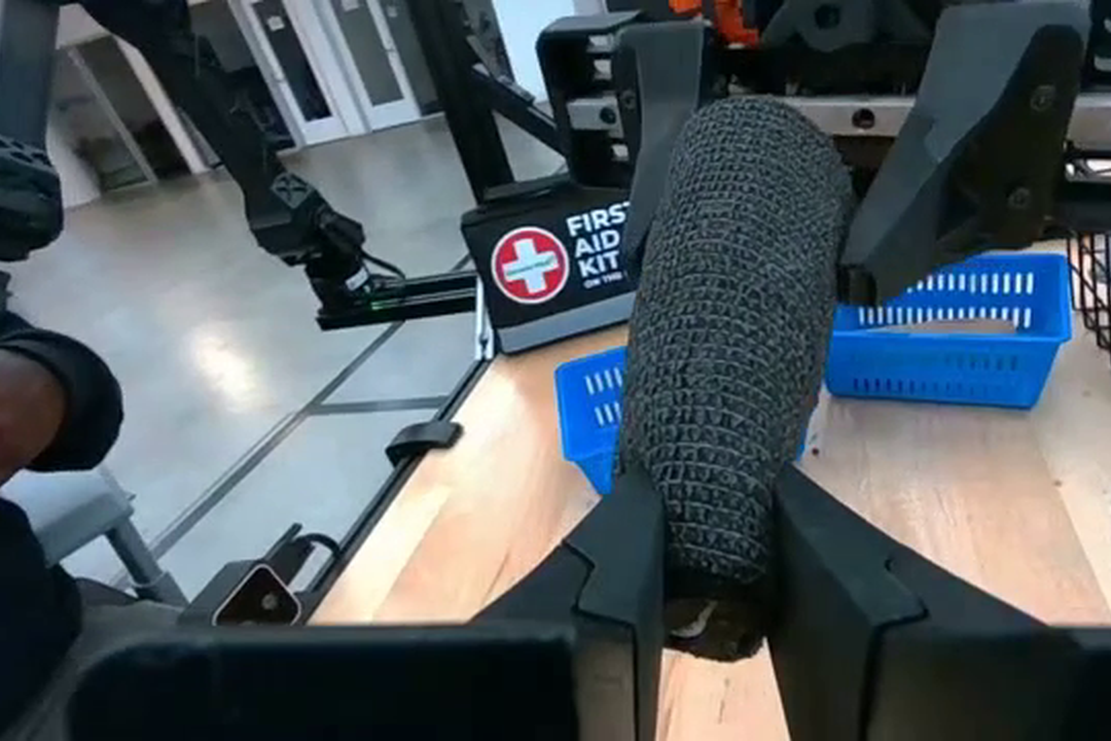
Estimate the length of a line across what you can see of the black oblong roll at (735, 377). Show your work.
Actual span ≈ 3.1 cm
Endpoints: (628, 356), (815, 394)
Apparent span = √((815 − 628)² + (394 − 356)²) = 191 px
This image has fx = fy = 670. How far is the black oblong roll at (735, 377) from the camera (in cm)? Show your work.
Distance = focal length × actual span / apparent span = 670 × 3.1 / 191 = 10.9 cm
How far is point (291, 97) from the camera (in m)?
4.73
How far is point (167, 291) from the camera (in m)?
3.65
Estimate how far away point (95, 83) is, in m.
4.47
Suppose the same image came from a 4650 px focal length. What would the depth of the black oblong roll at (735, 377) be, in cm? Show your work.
Distance = focal length × actual span / apparent span = 4650 × 3.1 / 191 = 75.5 cm
